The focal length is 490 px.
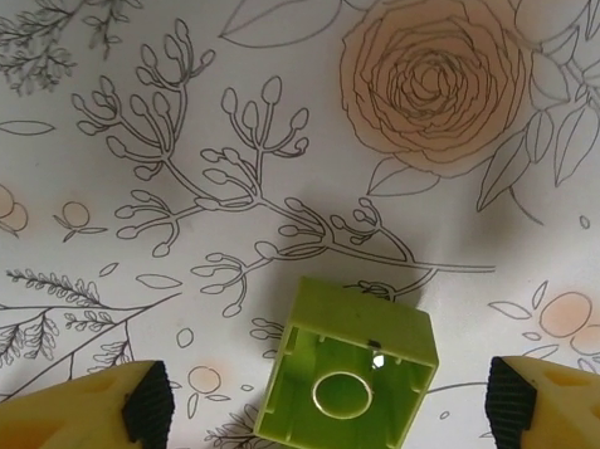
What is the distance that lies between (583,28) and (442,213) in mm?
47

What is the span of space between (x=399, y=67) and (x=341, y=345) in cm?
6.1

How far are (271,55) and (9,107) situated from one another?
6.2 cm

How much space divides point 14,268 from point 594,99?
0.470ft

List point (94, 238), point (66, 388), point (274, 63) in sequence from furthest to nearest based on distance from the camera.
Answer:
point (94, 238), point (274, 63), point (66, 388)

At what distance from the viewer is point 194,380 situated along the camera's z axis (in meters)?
0.137

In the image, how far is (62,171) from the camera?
0.118 metres

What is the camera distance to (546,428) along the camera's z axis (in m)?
0.072

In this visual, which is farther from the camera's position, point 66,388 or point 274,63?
point 274,63

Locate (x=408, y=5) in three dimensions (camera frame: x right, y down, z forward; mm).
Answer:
(21, -43, 94)

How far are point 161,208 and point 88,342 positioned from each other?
0.154 ft

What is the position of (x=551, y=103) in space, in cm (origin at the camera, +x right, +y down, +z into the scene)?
(5.2, -2.5, 9.7)

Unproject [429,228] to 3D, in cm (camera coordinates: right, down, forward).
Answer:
(3.0, 0.1, 11.1)

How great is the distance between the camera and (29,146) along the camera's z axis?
0.382 ft

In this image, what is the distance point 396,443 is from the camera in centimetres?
10.6

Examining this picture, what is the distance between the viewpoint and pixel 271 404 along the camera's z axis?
0.109 metres

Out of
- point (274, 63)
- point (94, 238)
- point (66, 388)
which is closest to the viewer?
point (66, 388)

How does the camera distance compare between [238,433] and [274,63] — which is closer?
[274,63]

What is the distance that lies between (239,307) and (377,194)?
0.150ft

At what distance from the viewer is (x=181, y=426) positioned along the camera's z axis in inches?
5.67

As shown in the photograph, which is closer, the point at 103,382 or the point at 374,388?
the point at 103,382

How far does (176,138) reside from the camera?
111mm

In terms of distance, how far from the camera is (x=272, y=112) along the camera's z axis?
106 millimetres
